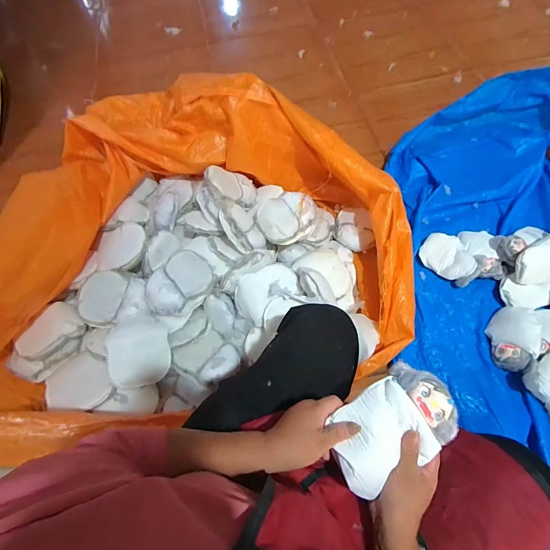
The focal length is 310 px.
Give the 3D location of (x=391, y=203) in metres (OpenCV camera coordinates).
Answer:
(0.327, -0.201, 0.879)

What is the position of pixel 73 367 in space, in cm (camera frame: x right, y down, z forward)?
(-48.4, 22.3, 75.6)

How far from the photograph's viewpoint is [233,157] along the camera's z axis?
967 millimetres

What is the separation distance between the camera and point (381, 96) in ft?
4.536

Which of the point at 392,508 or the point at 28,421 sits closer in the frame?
the point at 392,508

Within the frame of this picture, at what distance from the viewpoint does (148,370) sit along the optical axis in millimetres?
748

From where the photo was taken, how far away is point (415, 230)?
1012mm

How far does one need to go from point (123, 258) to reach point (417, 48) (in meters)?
1.622

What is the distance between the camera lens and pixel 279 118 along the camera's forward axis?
0.903 meters

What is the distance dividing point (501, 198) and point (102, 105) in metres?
1.352

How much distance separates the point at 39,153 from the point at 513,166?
6.381ft

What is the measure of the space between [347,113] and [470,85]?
53.9 centimetres

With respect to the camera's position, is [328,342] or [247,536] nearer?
[247,536]

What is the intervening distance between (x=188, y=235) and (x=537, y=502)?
96.7cm

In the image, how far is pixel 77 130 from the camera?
3.275 feet

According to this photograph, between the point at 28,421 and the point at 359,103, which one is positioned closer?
the point at 28,421

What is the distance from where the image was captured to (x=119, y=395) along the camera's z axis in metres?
0.753

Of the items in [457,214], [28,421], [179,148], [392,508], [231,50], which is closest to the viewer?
[392,508]

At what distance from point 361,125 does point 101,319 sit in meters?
1.209

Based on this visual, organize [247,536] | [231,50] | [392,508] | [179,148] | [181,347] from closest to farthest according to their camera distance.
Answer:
1. [247,536]
2. [392,508]
3. [181,347]
4. [179,148]
5. [231,50]

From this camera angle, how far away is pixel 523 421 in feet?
2.535

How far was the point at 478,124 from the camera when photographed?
1.241 meters

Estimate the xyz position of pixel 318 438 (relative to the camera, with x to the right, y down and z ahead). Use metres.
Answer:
(0.054, 0.206, 0.395)
